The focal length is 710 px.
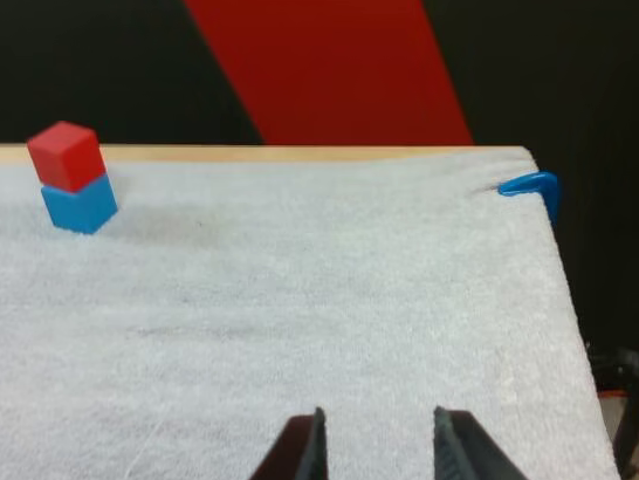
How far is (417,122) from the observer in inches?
40.11

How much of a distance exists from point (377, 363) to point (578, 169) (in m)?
0.67

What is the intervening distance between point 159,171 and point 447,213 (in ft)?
0.92

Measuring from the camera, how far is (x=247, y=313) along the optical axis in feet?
1.79

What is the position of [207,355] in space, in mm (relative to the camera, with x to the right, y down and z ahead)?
(-81, 83, 515)

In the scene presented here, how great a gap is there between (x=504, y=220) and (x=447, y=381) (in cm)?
19.3

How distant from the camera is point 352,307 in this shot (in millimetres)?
548

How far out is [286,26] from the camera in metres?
0.94

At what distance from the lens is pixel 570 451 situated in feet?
1.46

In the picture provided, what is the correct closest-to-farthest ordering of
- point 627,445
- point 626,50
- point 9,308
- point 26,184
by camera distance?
point 9,308 < point 26,184 < point 626,50 < point 627,445

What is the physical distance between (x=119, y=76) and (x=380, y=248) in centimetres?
56.8

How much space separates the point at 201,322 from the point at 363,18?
538mm

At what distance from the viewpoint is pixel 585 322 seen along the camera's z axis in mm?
1245

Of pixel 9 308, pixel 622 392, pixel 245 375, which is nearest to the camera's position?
pixel 245 375

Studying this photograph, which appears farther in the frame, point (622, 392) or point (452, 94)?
point (622, 392)

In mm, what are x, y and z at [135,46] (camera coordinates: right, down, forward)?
(-246, -259, 976)

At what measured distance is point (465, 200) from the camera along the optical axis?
2.128ft

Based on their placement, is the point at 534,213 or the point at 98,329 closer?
the point at 98,329

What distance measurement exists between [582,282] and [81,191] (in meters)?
0.87

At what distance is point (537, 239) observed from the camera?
23.79 inches

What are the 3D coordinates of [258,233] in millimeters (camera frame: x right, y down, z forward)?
(-53, -6, 621)

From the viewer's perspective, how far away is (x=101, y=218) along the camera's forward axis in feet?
2.07

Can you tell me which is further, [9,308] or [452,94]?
[452,94]
